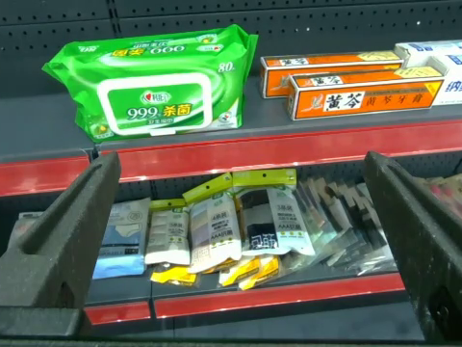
Prompt: Could you tell me the width of the green packet? Round it. Tell me briefly.
Response: Somewhere near 0.11m.

Prompt: please estimate depth for the green packet
Round it. Answer in a sentence.
Response: The depth is 0.32m.

Prompt: Figure out the length of the green packet. Round it. Tell me briefly.
Response: Somewhere around 0.19m.

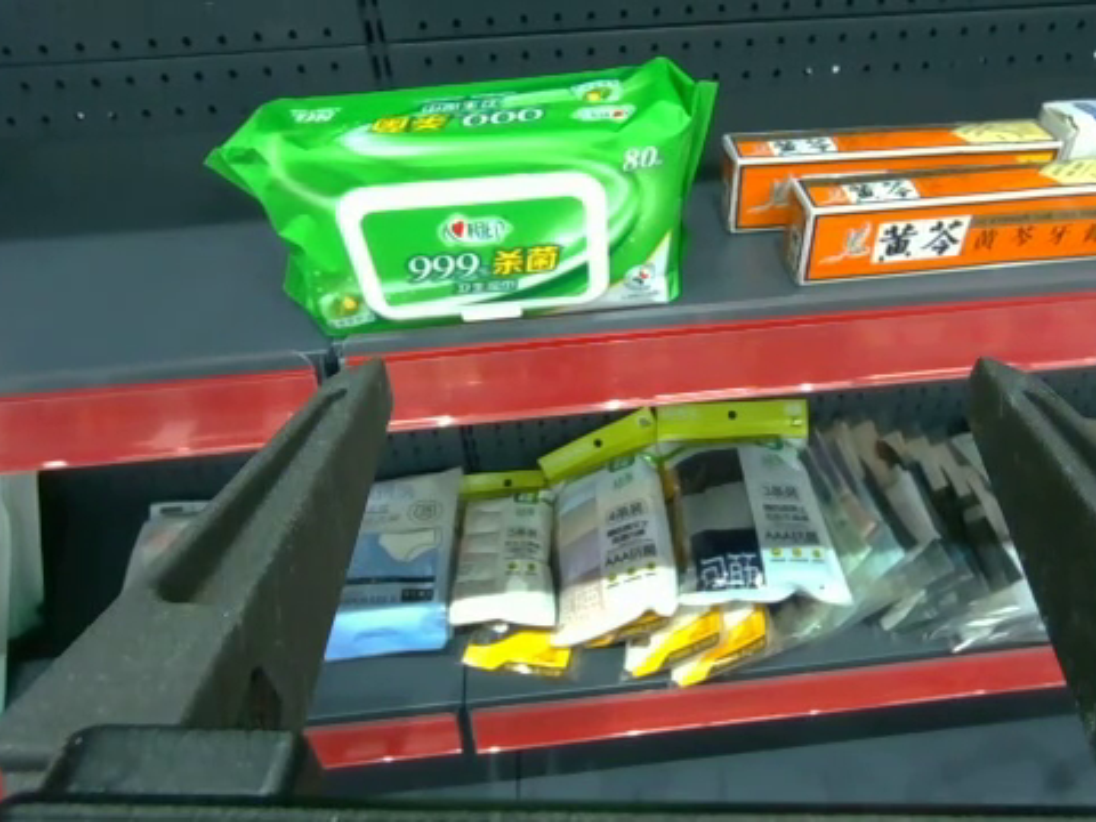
Prompt: please estimate depth for the green packet
Round it. Answer in a sentence.
Response: The depth is 0.32m.

